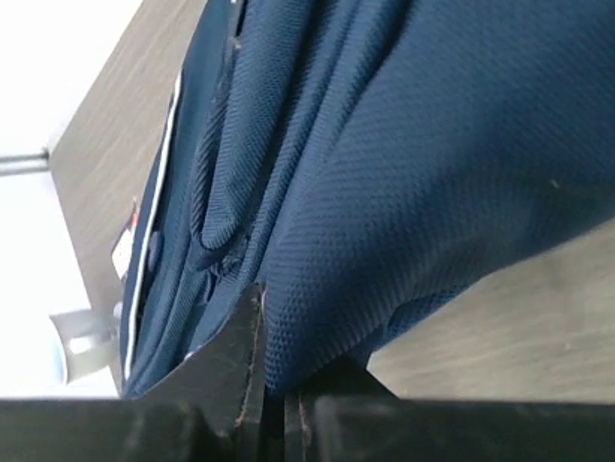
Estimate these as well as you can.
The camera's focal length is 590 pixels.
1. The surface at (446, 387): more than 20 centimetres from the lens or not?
yes
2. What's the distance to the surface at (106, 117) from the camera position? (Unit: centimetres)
64.1
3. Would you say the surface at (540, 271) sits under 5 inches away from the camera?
no
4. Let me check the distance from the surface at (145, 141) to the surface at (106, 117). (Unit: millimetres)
91
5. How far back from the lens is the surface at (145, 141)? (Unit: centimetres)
58.2
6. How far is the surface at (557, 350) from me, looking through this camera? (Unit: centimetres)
30.1
